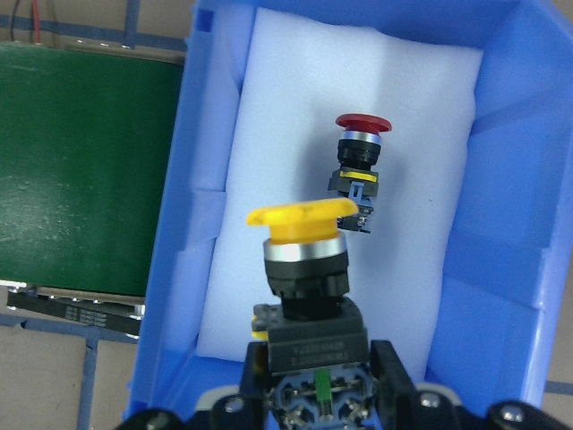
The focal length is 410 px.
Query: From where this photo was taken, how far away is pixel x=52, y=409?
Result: 33.3 centimetres
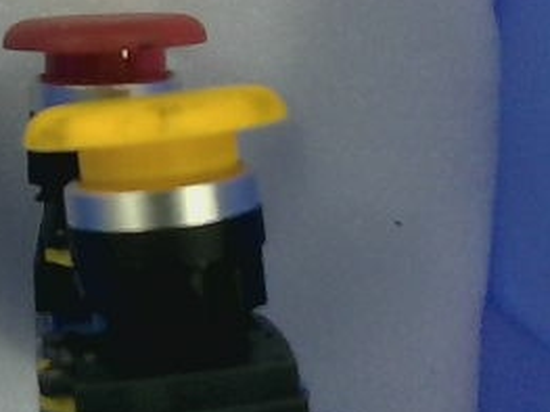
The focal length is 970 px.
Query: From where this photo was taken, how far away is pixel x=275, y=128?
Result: 21.8 centimetres
